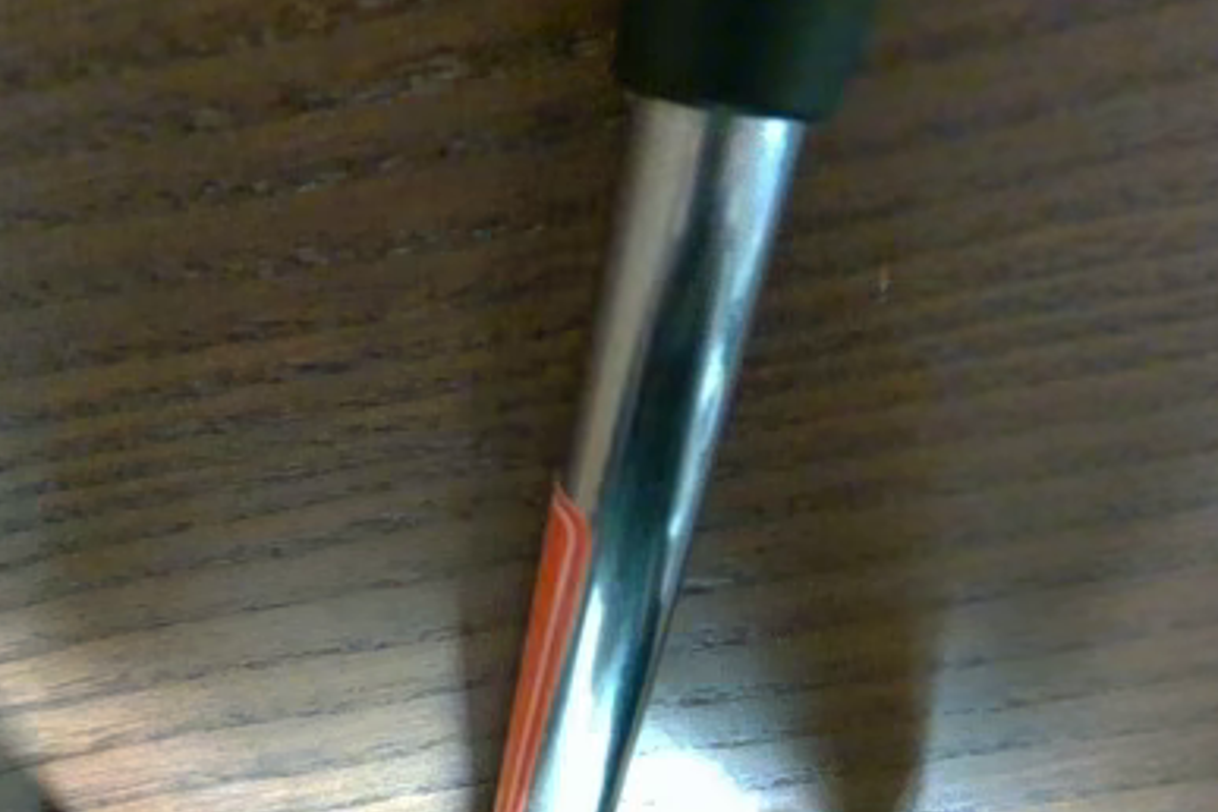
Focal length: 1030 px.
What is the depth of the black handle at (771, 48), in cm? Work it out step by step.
Actual span ≈ 1.3 cm
Edges: (618, 48), (860, 48)
Span in pixels = 860 - 618 = 242 px
Distance from the camera = focal length * actual span / span in pixels = 1030 * 1.3 / 242 = 5.5 cm
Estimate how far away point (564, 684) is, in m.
0.076
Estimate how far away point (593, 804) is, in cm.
8.2
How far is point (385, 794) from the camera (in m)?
0.092
